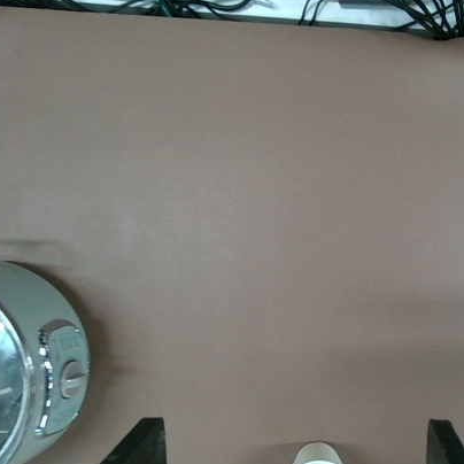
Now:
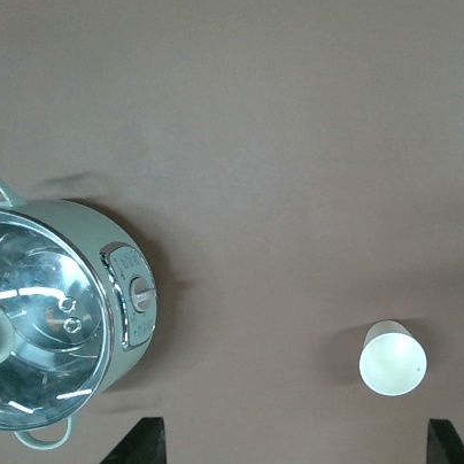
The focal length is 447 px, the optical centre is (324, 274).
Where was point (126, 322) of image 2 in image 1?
[48, 405]
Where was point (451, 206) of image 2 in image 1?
[399, 340]
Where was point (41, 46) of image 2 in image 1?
[38, 116]
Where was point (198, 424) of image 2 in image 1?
out of view
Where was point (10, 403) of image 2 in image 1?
out of view
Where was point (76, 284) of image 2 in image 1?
[1, 352]
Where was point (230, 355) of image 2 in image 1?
hidden
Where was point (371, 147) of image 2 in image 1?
[333, 272]
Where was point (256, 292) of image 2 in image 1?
[194, 391]
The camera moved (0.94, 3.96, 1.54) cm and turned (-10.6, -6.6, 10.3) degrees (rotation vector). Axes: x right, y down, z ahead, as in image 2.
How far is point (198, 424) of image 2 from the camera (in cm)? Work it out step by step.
In image 1: out of view, so can't triangulate
Estimated depth ≈ 62.3 cm
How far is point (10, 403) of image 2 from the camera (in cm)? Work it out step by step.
In image 1: out of view, so can't triangulate
Estimated depth ≈ 49.8 cm
